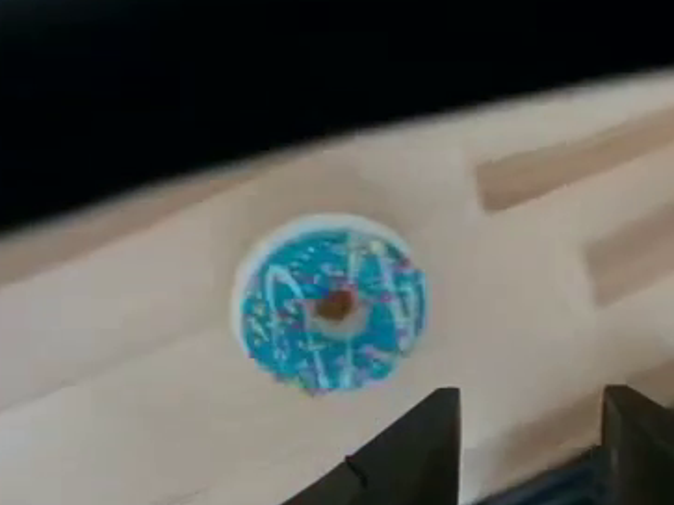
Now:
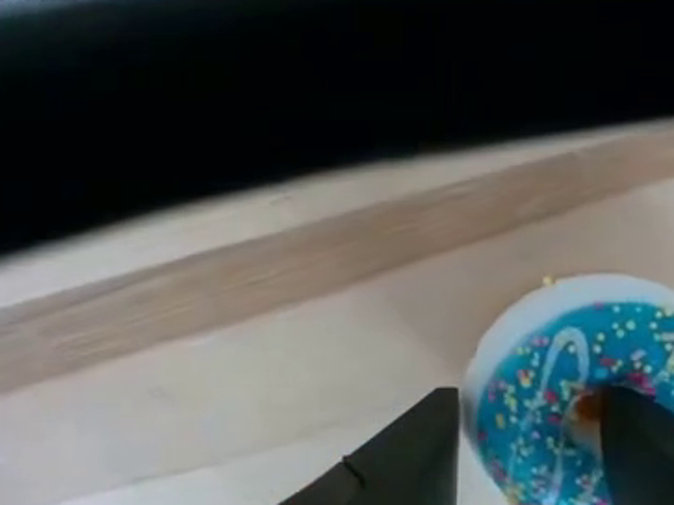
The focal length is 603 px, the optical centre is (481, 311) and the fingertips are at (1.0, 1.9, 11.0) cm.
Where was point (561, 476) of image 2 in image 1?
[322, 364]
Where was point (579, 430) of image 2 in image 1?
[326, 327]
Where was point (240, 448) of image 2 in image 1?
[83, 371]
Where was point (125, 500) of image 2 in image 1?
out of view
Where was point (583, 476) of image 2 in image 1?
[339, 357]
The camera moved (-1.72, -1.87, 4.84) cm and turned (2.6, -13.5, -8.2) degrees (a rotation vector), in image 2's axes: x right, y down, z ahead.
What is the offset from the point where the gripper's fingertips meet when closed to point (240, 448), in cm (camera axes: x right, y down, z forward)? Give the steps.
In image 1: (83, 371)
Lens distortion: small
Without the rotation = (83, 371) rotated by (-2.6, 13.5, 8.2) degrees = (256, 349)
Parallax in y = 349 - 448 = -99 px
Pixels from centre = 349 - 311 = 38 px
Depth = (focal length · move down - pixels from centre · move ahead) / parallax = (603 · (-1.87) - 38 · 4.84) / (-99) = (-1127.61 - 183.92) / (-99) = -1311.53 / (-99) = 13.2 cm
Right of the camera = (x - centre x) · depth / focal length = (240 - 481) · 13.2 / 603 = -5.3 cm
Down from the camera = (y - centre y) · depth / focal length = (448 - 311) · 13.2 / 603 = 3.0 cm
Offset = (right, down, depth) - fingertips = (-5.3, 3.0, 13.2) - (1.0, 1.9, 11.0) = (-6.3, 1.1, 2.2) cm
Would the fingertips close on that exact spot? no
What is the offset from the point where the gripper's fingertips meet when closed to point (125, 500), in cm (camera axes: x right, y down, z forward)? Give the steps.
In image 1: out of view, so can't triangulate
Depth by eye ≈ 13.7 cm
Right of the camera = (x - centre x) · depth / focal length = (125 - 481) · 13.7 / 603 = -8.1 cm
Down from the camera = (y - centre y) · depth / focal length = (500 - 311) · 13.7 / 603 = 4.3 cm
Offset = (right, down, depth) - fingertips = (-8.1, 4.3, 13.7) - (1.0, 1.9, 11.0) = (-9.1, 2.4, 2.7) cm
Would the fingertips close on that exact spot? no
